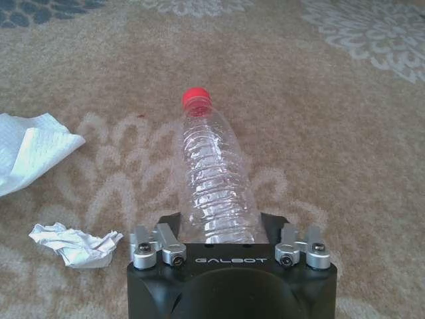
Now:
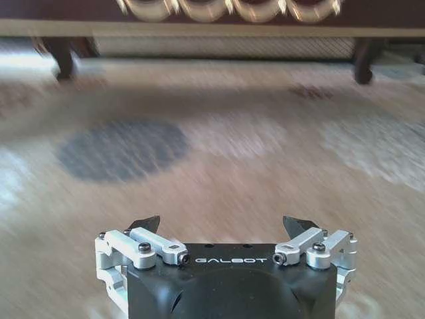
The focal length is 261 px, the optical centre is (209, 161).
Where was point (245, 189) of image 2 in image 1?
[178, 55]
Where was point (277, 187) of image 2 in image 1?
[226, 58]
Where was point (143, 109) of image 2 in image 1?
out of view
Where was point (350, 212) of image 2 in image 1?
[319, 99]
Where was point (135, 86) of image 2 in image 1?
out of view
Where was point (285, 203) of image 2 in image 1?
[232, 79]
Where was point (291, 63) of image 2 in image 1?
out of view
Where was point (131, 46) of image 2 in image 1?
out of view
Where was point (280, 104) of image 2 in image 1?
out of view
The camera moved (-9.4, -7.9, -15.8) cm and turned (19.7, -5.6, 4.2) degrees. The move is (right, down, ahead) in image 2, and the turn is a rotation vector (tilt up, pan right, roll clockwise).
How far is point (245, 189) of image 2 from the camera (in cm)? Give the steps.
Match in image 1: (178, 55)
Lens distortion: small
Without the rotation = (178, 55) rotated by (-19.7, 5.6, -4.2) degrees = (201, 152)
Disparity in x = 201 - 245 = -44 px
Pixels from centre = 201 - 209 = -8 px
Depth = (focal length * move right - pixels from centre * move ahead) / disparity = (261 * (-9.4) - (-8) * (-15.8)) / (-44) = (-2453.4 - 126.4) / (-44) = -2579.8 / (-44) = 58.6 cm
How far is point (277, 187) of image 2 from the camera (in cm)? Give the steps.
Match in image 1: (226, 58)
Lens distortion: small
Without the rotation = (226, 58) rotated by (-19.7, 5.6, -4.2) degrees = (246, 150)
Disparity in y = 150 - 187 = -37 px
Pixels from centre = 150 - 161 = -11 px
Depth = (focal length * move down - pixels from centre * move ahead) / disparity = (261 * (-7.9) - (-11) * (-15.8)) / (-37) = (-2061.9 - 173.8) / (-37) = -2235.7 / (-37) = 60.4 cm
